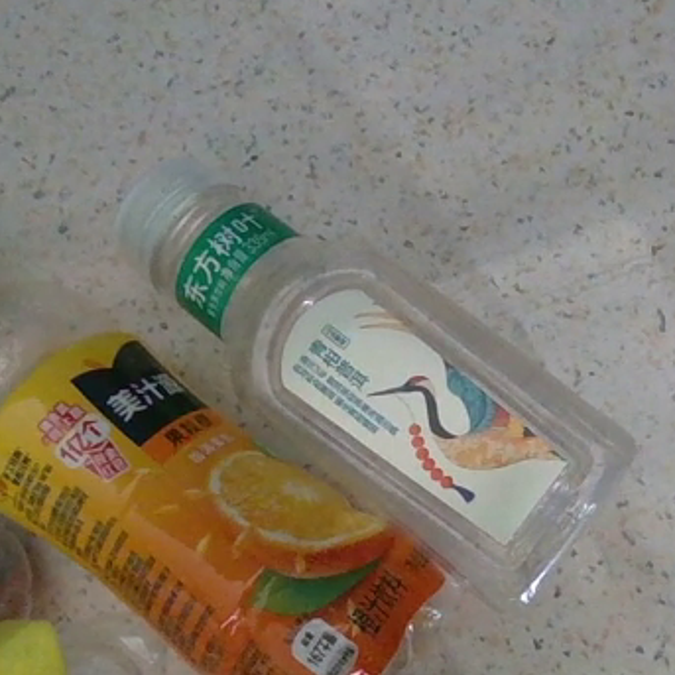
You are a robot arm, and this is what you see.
How should the gripper move sideways to get away from the orange-juice bottle at (184, 512): to the left or to the right?
right
After the gripper moves 6 inches in its pointing direction, are the fingertips beyond the point level with the orange-juice bottle at (184, 512)? Write 1 for yes and 0 for no.
1
